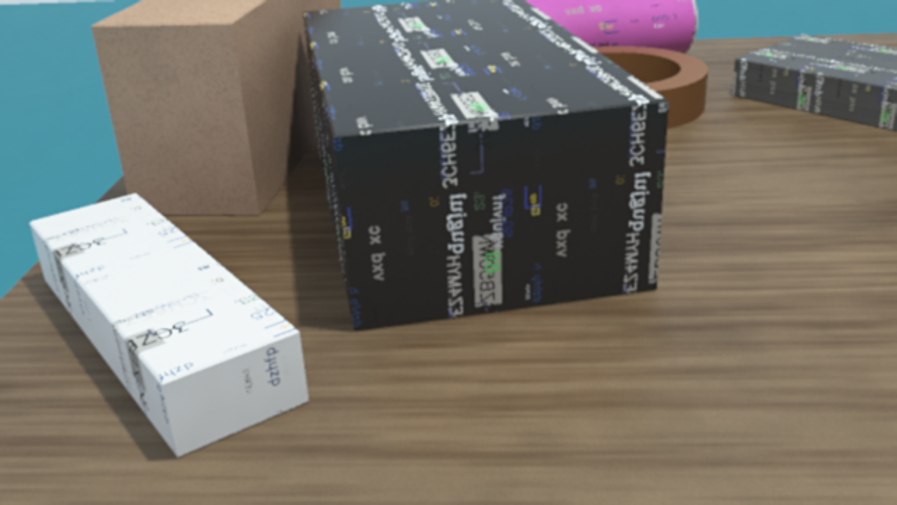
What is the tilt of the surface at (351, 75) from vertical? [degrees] 90
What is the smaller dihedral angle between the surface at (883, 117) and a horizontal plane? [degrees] 90
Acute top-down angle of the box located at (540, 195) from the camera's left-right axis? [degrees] 79
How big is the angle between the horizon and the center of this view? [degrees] 26
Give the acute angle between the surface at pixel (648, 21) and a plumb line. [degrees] 16
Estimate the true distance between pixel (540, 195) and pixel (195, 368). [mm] 136
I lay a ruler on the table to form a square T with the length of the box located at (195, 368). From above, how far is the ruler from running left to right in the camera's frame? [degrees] 35
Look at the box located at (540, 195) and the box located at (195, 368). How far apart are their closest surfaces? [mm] 35
